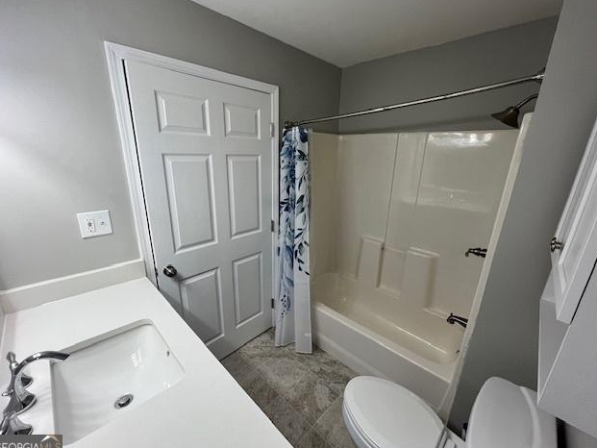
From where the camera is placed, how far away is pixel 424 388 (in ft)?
4.43

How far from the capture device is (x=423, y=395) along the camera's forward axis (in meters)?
1.36

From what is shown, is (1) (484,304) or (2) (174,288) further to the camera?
(2) (174,288)

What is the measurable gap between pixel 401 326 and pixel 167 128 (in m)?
2.15

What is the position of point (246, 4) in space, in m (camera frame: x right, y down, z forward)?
(-0.26, -1.09, 1.22)

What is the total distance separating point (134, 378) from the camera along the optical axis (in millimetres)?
944

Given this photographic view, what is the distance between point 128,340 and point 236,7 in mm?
1642

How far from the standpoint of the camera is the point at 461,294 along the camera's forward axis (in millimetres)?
1710

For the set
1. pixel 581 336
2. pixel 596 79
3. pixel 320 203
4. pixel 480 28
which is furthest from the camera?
pixel 320 203

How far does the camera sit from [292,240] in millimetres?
1775

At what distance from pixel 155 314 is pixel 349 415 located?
3.05ft

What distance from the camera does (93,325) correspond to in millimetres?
962

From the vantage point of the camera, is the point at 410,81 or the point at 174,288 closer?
the point at 174,288

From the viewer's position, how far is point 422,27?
4.58 ft

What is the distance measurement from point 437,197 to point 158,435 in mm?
1899

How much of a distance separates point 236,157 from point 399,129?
1.27 metres

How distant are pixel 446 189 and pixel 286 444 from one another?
1.71 meters

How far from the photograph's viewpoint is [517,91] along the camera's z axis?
1.41 meters

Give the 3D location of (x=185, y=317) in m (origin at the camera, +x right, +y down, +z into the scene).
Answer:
(-0.72, 0.60, 1.54)

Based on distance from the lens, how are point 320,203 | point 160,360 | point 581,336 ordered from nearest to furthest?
1. point 581,336
2. point 160,360
3. point 320,203

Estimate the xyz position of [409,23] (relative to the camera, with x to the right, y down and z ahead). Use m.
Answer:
(0.62, -1.12, 1.36)

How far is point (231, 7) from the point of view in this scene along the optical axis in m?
1.25
